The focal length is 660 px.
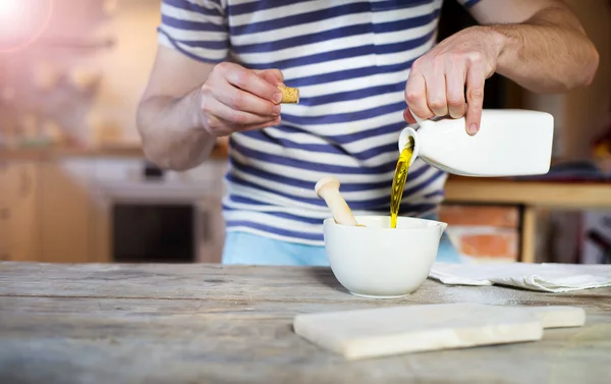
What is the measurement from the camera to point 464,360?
0.57 m

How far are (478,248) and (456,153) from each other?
3.98ft

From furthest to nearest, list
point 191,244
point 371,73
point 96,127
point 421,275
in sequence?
point 96,127, point 191,244, point 371,73, point 421,275

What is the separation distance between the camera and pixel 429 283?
90 cm

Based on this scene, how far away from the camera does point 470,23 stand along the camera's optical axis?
3.65 meters

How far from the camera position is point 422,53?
1.28 metres

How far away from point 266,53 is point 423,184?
398 mm

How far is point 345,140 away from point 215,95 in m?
0.34

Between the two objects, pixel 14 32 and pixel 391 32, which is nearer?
pixel 391 32

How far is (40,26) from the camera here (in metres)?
4.35

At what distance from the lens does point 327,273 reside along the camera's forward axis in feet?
3.19

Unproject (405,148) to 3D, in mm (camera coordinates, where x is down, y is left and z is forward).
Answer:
(-59, -136, 899)

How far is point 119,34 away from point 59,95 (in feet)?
1.80

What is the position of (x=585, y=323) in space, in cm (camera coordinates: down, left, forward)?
(14, -29, 69)

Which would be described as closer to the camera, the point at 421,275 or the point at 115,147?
the point at 421,275

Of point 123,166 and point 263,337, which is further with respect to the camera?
point 123,166

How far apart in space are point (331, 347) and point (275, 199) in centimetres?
71

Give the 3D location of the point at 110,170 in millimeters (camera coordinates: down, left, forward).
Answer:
(-115, 1046, 3557)

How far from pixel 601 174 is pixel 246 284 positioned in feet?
5.17

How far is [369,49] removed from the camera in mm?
1227

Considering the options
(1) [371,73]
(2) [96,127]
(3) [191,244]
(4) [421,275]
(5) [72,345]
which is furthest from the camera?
(2) [96,127]

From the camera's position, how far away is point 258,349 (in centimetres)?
59

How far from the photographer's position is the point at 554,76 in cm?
118
